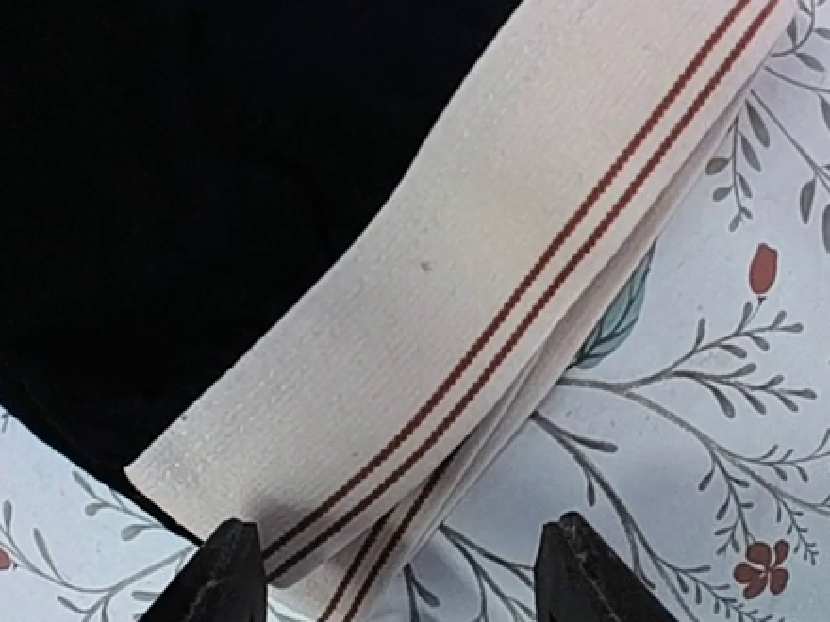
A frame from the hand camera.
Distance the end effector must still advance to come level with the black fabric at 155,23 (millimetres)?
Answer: 63
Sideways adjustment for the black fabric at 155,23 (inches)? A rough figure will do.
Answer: left: 2
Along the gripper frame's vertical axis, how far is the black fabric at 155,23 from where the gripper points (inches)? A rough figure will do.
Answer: up: 3
